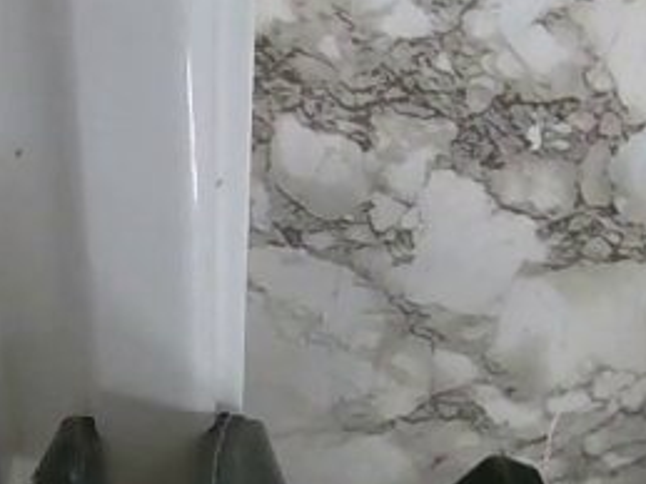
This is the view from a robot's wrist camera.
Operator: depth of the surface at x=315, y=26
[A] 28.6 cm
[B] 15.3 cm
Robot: [A] 28.6 cm
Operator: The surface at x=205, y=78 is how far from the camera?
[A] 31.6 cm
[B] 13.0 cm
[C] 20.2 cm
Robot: [B] 13.0 cm
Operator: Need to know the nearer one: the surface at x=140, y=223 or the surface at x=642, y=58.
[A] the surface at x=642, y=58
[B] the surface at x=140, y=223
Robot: [B] the surface at x=140, y=223
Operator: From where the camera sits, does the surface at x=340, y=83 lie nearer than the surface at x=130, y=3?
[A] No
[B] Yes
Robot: [A] No
